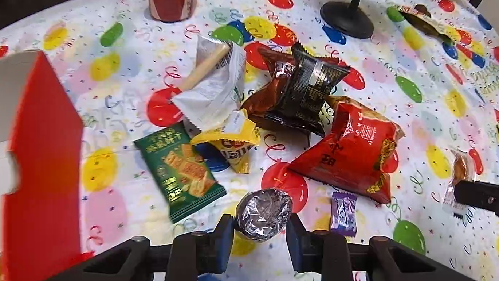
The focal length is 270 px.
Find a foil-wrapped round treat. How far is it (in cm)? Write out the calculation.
Location: (264, 213)
Edge pixels: (250, 239), (273, 188)
Apparent span = sqrt((273 - 250)^2 + (239 - 188)^2) = 56 px
True span ≈ 3.1 cm
Depth = focal length * true span / apparent span = 270 * 3.1 / 56 = 14.9 cm
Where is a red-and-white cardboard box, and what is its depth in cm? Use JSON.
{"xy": [40, 149], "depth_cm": 15.0}
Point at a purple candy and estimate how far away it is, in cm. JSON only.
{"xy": [343, 213], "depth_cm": 23.8}
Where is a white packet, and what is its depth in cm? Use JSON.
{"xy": [215, 84], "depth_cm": 25.9}
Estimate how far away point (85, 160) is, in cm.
22.8
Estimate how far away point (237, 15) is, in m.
0.363
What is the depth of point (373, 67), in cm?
35.7
